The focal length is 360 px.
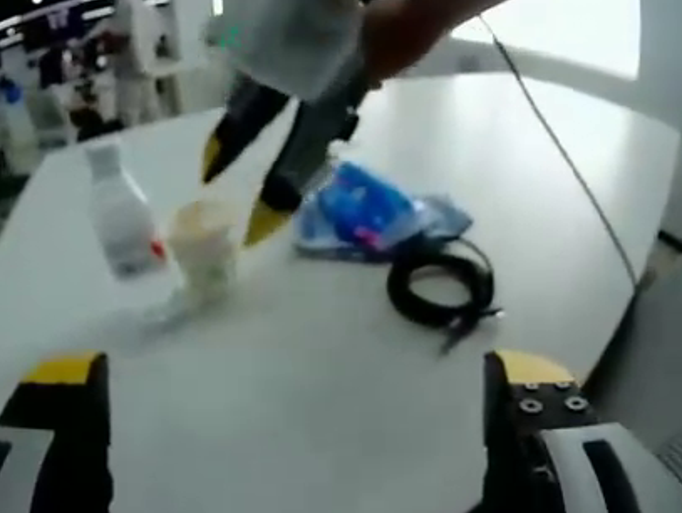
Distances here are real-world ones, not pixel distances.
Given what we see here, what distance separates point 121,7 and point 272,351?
2.790 metres

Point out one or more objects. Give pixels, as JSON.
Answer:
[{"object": "coiled black cable", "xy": [443, 282]}]

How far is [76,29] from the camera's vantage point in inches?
73.94

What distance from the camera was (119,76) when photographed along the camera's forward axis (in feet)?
6.734

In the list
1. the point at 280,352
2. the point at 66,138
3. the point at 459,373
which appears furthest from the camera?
the point at 66,138

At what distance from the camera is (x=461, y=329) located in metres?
0.296

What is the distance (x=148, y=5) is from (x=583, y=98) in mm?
2971

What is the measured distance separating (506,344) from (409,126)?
649 mm

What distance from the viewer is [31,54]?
1.767 metres

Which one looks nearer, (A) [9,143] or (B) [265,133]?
(B) [265,133]

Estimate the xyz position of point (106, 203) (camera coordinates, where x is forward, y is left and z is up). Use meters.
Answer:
(0.230, 0.180, 0.037)

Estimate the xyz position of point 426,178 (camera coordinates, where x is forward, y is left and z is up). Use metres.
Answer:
(0.565, -0.142, 0.124)

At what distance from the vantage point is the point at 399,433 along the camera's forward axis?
0.750 ft

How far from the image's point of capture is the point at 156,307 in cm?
32.4

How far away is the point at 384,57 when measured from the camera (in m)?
0.197

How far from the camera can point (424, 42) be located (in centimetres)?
19.5

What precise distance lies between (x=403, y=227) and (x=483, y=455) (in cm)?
24.8

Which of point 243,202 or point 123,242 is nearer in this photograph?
point 123,242
